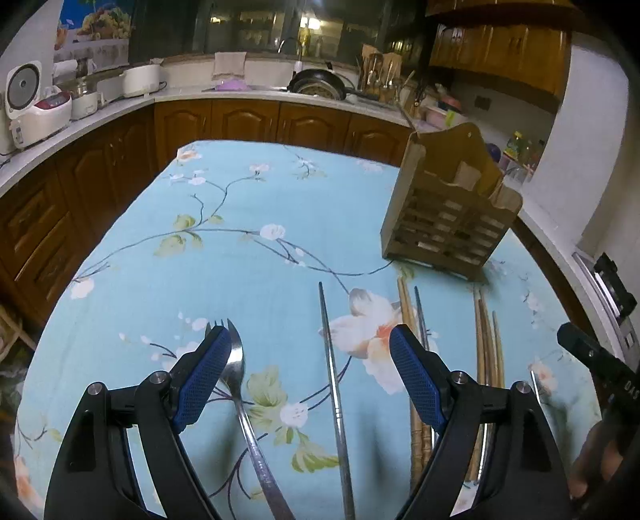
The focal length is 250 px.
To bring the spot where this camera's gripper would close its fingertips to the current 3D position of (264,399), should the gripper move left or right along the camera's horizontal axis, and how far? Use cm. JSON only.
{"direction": "left", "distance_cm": 3.1}

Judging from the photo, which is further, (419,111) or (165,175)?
(419,111)

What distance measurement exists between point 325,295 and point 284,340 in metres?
0.062

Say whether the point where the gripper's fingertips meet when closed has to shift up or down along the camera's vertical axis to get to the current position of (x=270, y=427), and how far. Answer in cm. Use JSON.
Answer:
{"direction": "down", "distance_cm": 7.5}

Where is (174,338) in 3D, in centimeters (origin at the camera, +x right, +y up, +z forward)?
(-10.6, -6.0, 17.0)

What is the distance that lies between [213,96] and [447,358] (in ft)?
4.369

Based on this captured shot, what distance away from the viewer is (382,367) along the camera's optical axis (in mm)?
184

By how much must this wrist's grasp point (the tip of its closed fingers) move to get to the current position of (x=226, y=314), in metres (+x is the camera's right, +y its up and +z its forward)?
(-0.069, -0.009, 0.067)

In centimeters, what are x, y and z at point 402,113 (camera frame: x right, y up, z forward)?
(61.1, 96.5, 130.4)

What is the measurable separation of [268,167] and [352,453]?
427mm

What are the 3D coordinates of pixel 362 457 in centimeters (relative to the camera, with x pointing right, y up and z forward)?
(3.8, -13.5, 12.9)

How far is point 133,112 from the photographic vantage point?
0.787 meters

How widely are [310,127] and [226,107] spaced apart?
43.9 cm

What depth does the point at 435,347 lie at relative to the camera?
0.204 meters

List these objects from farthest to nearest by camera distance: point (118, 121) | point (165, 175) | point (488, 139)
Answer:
point (488, 139) → point (118, 121) → point (165, 175)

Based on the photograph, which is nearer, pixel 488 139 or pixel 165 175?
pixel 165 175

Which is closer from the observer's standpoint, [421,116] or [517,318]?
[517,318]

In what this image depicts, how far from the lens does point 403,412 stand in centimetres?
15.7

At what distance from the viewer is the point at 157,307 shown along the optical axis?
0.186m

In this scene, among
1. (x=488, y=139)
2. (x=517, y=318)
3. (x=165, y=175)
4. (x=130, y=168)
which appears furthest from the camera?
(x=488, y=139)

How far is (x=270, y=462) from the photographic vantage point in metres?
0.120

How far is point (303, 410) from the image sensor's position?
0.497ft

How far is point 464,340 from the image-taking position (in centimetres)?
21.3

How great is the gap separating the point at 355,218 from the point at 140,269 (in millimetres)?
276

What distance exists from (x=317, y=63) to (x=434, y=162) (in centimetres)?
150.3

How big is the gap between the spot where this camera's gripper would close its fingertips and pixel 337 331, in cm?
8.2

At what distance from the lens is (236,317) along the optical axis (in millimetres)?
197
